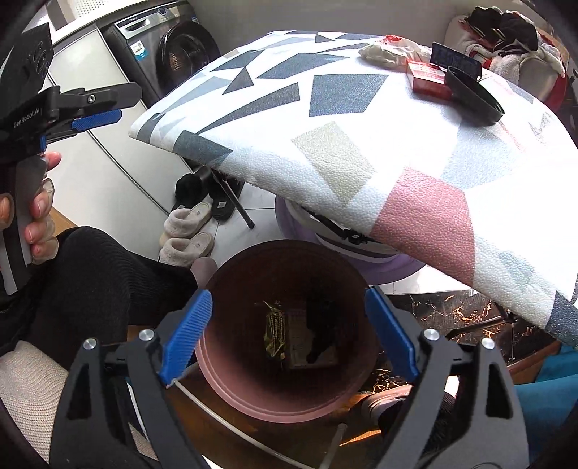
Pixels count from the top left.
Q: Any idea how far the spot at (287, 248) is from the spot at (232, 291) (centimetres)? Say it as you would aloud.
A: Twelve centimetres.
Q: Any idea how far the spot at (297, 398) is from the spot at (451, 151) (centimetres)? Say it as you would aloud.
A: Thirty-six centimetres.
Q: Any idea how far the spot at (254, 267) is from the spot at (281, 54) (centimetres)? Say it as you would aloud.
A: Forty-four centimetres.
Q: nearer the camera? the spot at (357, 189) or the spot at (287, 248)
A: The spot at (357, 189).
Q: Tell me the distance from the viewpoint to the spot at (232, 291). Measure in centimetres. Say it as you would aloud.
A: Thirty-five centimetres.
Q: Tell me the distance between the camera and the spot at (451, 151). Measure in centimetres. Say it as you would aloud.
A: Fifteen centimetres.
